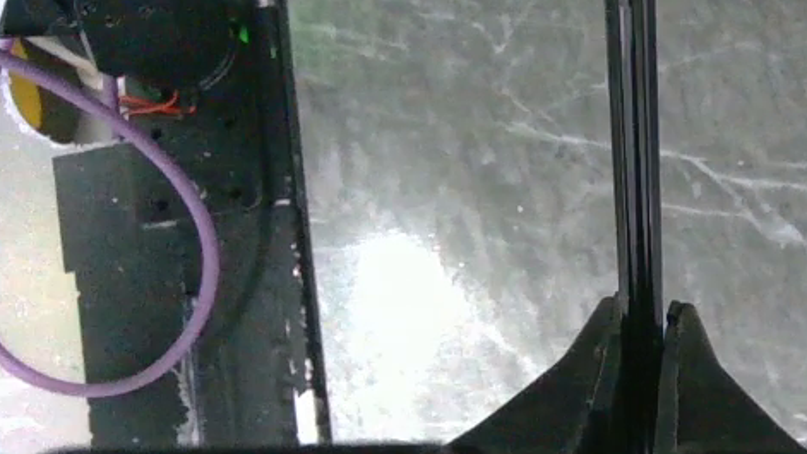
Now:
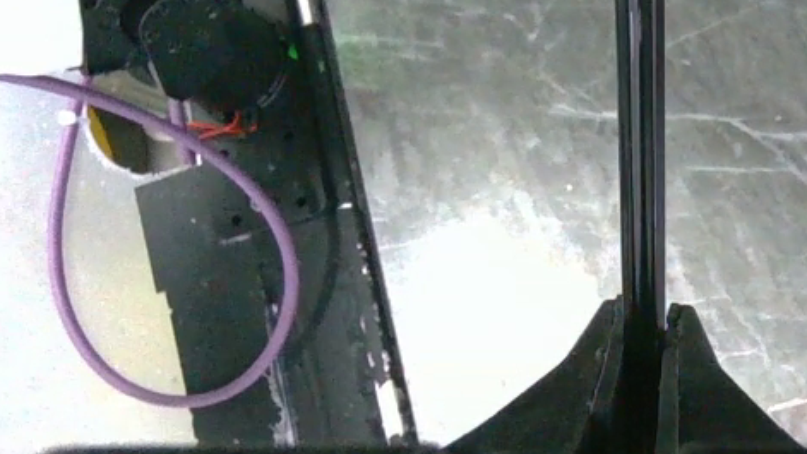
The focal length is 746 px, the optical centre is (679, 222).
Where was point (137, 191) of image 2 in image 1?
[56, 161]
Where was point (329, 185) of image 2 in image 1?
[268, 179]
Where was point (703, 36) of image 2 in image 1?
[674, 71]
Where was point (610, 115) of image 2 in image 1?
[571, 140]
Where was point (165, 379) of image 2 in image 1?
[63, 365]
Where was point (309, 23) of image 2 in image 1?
[265, 5]
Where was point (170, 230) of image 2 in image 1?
[87, 207]
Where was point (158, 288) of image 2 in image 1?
[67, 268]
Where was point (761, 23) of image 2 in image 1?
[734, 64]
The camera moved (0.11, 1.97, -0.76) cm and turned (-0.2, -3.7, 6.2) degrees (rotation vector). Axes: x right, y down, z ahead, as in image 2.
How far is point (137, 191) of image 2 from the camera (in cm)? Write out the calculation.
In image 1: (56, 161)
Lens distortion: too large to triangulate
Estimated depth ≈ 43.8 cm
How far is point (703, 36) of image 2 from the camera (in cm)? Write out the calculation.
In image 1: (674, 71)
Lens distortion: small
Without the rotation = (674, 71) rotated by (0.2, 3.7, -6.2) degrees = (706, 67)
Disparity in y = 67 - 36 = 31 px
Pixels from centre = 67 - 222 = -155 px
Depth = (focal length × move down - pixels from centre × move ahead) / disparity = (746 × 1.97 - (-155) × (-0.76)) / 31 = (1469.62 - 117.8) / 31 = 1351.82 / 31 = 43.6 cm
